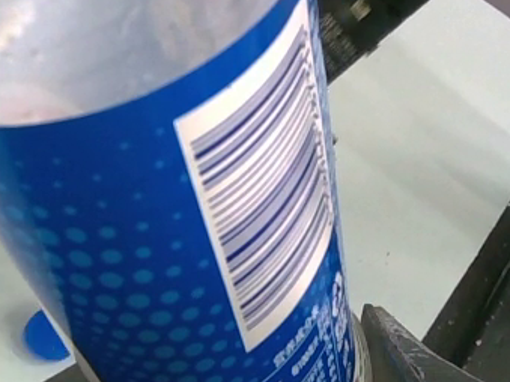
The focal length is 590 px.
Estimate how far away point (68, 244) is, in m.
0.065
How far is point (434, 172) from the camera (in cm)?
50.2
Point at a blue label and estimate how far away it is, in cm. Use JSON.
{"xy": [167, 218], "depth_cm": 6.3}
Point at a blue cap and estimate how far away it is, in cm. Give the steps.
Position in the image: (39, 336)
Opposite edges: (28, 319), (55, 361)
Apparent size = √((55 - 28)² + (361 - 319)²) = 50 px
Physical size ≈ 2.9 cm
Depth = focal length · physical size / apparent size = 590 · 2.9 / 50 = 34.2 cm
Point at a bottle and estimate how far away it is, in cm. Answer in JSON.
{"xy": [100, 45], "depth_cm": 5.5}
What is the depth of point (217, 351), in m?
0.079
